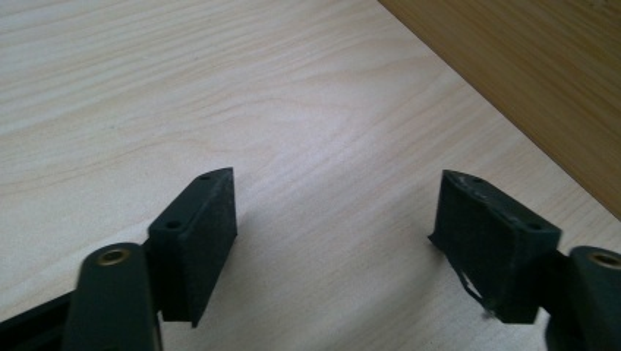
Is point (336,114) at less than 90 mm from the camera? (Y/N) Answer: N.
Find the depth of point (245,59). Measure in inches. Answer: Roughly 5.7 in.
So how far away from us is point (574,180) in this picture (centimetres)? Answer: Roughly 11.8 cm.
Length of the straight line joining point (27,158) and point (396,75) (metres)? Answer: Roughly 0.150 m.
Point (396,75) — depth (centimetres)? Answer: Roughly 14.2 cm.
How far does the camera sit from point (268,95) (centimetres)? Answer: Roughly 13.4 cm.
